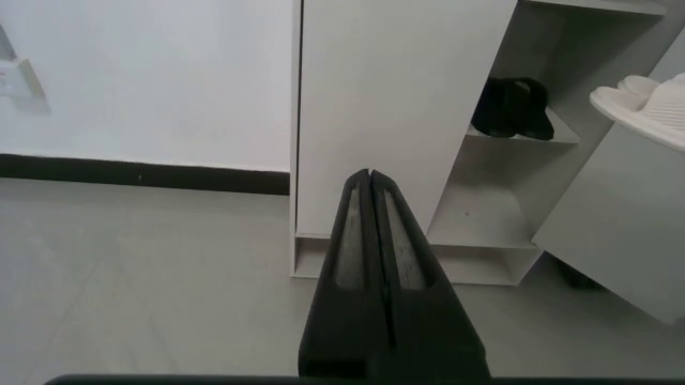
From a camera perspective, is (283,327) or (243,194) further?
(243,194)

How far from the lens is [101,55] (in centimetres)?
70.1

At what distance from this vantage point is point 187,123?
2.622 feet

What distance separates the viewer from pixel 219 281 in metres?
0.74

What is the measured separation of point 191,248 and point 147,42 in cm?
43.3

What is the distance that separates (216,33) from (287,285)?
524mm

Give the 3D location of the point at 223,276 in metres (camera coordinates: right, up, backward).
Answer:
(-0.252, -0.171, -0.750)

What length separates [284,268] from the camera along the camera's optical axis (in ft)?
2.55

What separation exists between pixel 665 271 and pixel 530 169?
28.8 cm

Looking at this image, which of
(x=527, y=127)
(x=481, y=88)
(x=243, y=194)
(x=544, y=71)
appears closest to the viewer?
(x=481, y=88)

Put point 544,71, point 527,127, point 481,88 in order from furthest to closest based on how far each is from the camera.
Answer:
point 544,71 > point 527,127 > point 481,88

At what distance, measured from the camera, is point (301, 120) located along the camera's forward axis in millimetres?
485

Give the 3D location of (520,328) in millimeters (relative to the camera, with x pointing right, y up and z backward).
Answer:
(383, -284, -748)

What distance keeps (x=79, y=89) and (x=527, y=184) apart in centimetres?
98.4

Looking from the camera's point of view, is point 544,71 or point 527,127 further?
point 544,71

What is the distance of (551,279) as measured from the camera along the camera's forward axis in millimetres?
852

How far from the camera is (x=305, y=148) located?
516 millimetres

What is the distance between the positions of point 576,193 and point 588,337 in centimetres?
36.2

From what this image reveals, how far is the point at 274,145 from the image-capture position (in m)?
0.84

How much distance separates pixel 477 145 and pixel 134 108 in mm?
811

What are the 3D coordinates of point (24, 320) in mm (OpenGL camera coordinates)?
(-589, -231, -652)

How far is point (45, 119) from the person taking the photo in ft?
2.59

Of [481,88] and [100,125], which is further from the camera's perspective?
[100,125]
